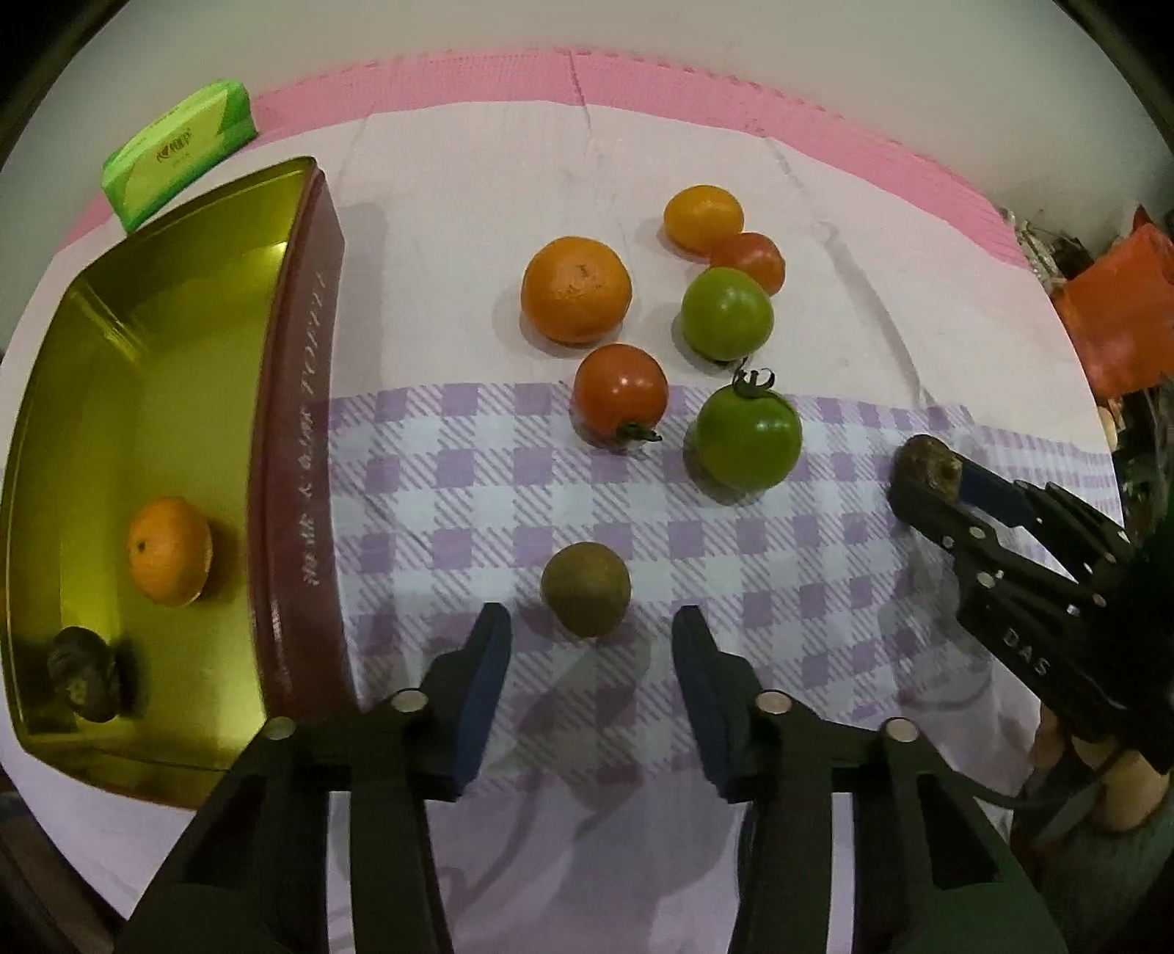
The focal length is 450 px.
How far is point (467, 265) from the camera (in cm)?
17.0
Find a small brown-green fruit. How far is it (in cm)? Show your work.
Location: (585, 578)
Endpoints: (554, 554), (621, 621)
Apparent size = sqrt((621 - 554)^2 + (621 - 554)^2) = 95 px
Physical size ≈ 2.7 cm
Distance from the camera = focal length * physical size / apparent size = 450 * 2.7 / 95 = 12.8 cm
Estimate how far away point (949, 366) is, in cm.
20.7
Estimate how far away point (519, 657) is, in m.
0.13
